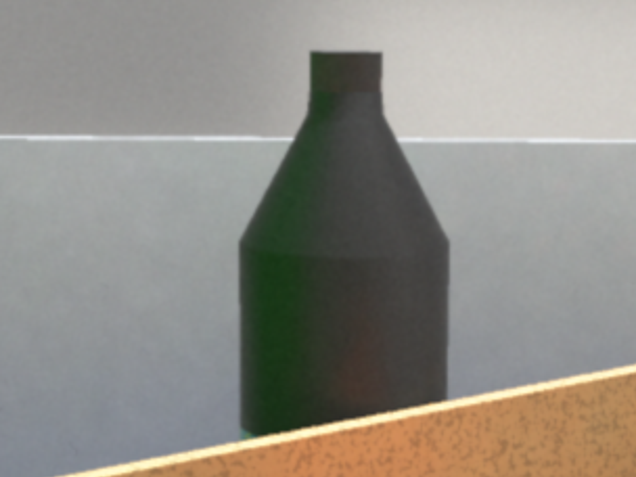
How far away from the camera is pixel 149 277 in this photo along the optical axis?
115.9 centimetres

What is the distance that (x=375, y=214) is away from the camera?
27.57 inches

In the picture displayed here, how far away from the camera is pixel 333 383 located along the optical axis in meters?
0.70

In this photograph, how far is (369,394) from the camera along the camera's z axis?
27.60 inches
